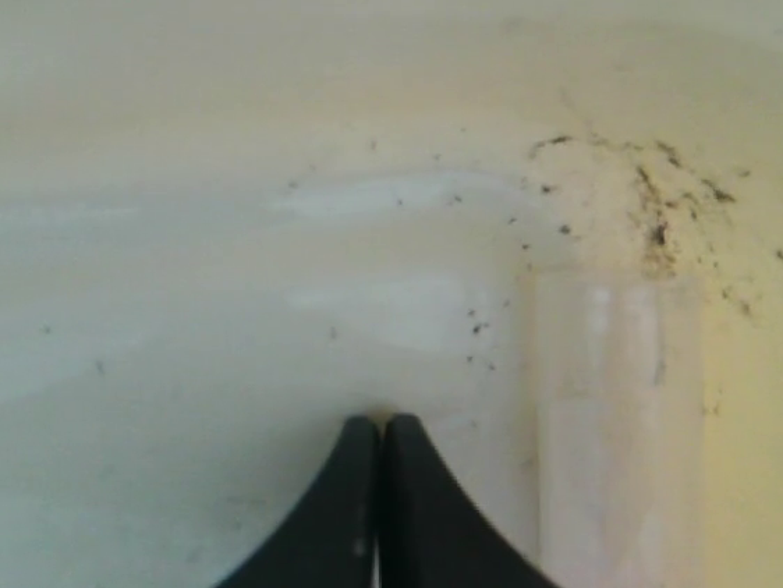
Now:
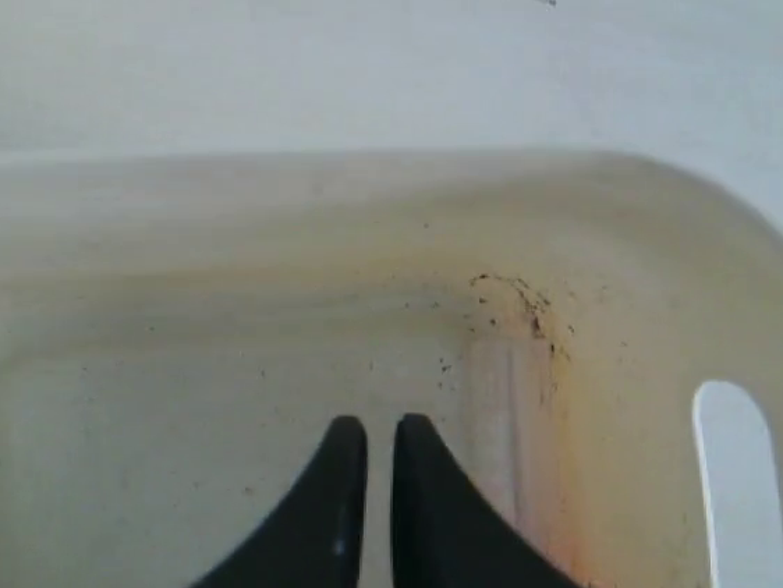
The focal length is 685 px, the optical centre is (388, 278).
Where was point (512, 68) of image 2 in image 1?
out of view
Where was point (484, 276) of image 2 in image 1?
[562, 139]
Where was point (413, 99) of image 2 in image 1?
out of view
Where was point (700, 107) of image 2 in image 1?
out of view
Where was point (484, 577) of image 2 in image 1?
on the gripper
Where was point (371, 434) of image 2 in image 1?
on the gripper
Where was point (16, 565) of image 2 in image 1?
out of view
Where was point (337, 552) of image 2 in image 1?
on the gripper
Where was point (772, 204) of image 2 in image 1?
out of view
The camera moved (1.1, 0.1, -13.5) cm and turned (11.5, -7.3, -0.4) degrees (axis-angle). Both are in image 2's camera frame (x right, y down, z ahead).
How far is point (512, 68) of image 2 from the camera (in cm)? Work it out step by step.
Match in image 1: out of view, so can't triangulate
Estimated depth ≈ 26.9 cm
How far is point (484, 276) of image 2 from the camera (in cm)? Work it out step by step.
Match in image 1: (562, 139)
Lens distortion: small
Corrected for the turn = (562, 139) rotated by (-11.5, 7.3, 0.4) degrees = (655, 277)
Shift in x = 655 - 484 = 171 px
Pixels from centre = 655 - 388 = 267 px
Depth = (focal length × move right - pixels from centre × move ahead) / shift = (685 × 1.1 - 267 × (-13.5)) / 171 = (753.5 - (-3604.5)) / 171 = 4358 / 171 = 25.5 cm
